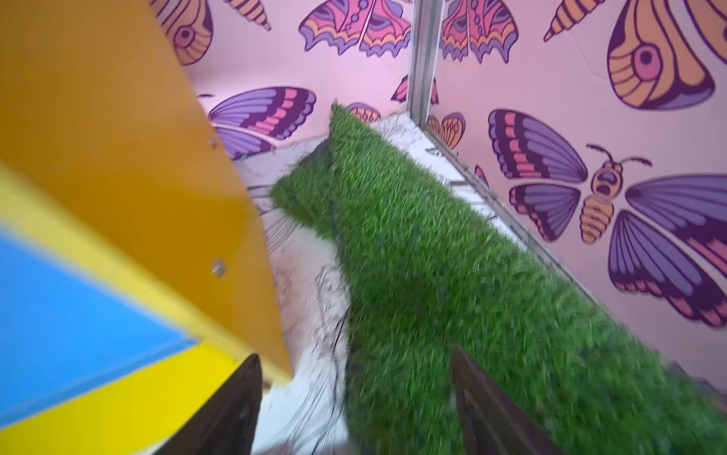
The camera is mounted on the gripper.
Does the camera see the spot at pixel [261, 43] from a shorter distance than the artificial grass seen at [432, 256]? nope
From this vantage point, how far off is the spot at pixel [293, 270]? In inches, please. 12.1 inches
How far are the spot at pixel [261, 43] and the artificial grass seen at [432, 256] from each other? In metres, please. 0.377 metres
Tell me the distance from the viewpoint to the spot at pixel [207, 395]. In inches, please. 7.8 inches
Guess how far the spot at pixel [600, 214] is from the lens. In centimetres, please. 26.9 centimetres
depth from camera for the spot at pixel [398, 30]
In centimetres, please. 43.4 centimetres
